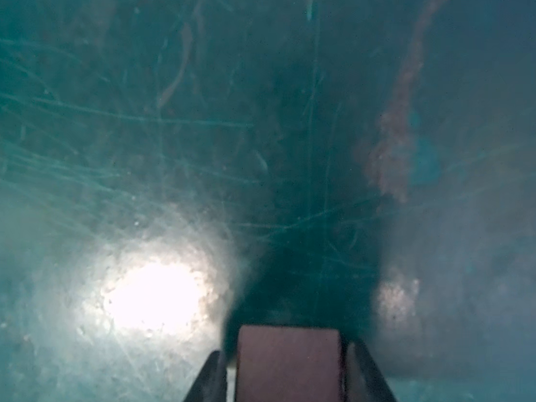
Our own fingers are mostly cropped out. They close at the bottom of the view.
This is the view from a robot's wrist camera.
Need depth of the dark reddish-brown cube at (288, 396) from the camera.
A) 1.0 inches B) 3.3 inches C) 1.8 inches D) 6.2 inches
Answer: B
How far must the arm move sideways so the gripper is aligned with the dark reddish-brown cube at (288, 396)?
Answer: 0.2 inches right
